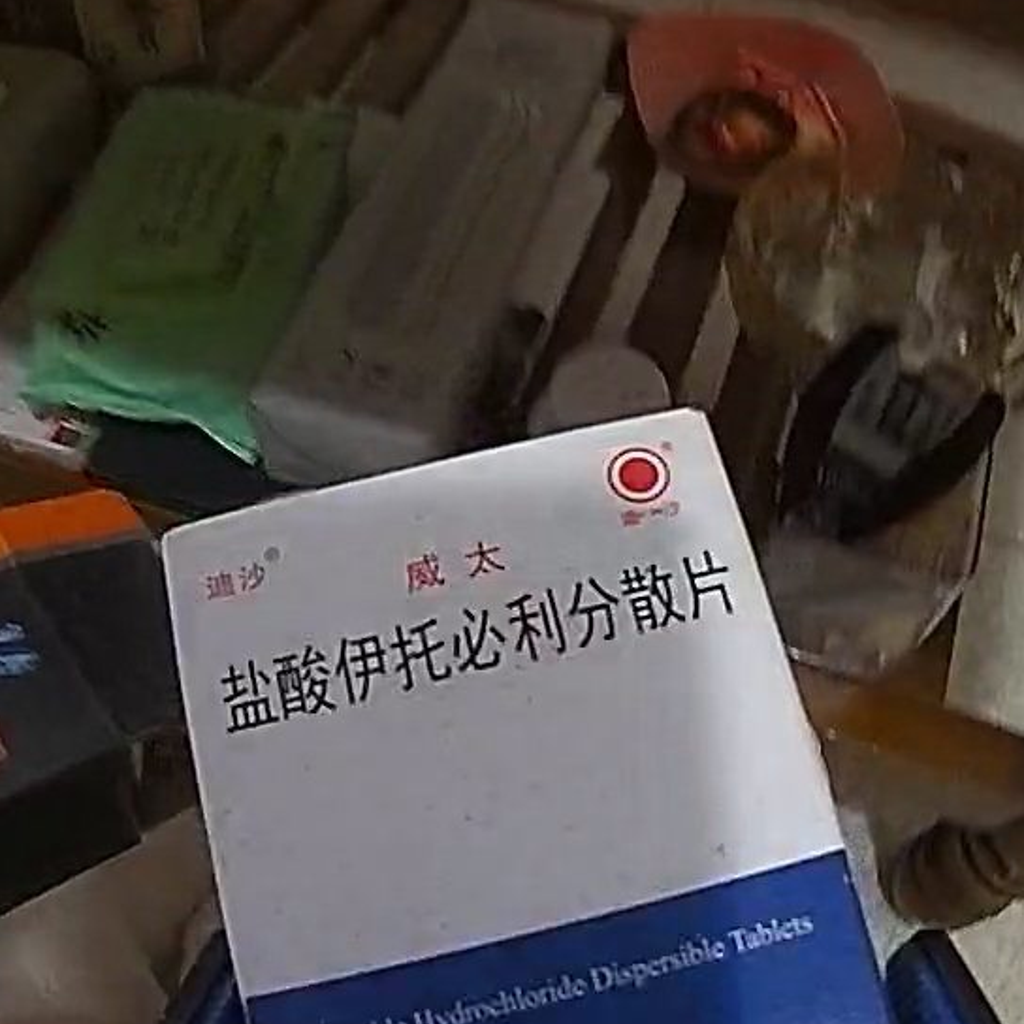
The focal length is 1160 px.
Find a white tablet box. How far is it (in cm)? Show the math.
Location: (533, 816)
Opposite edges: (232, 944), (827, 786)
Size in pixels = √((827 - 232)² + (944 - 786)²) = 616 px
Real size ≈ 5.9 cm
Depth = focal length · real size / size in pixels = 1160 · 5.9 / 616 = 11.1 cm
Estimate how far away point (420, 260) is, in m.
0.398
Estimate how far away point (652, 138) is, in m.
0.510
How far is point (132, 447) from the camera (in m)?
0.415
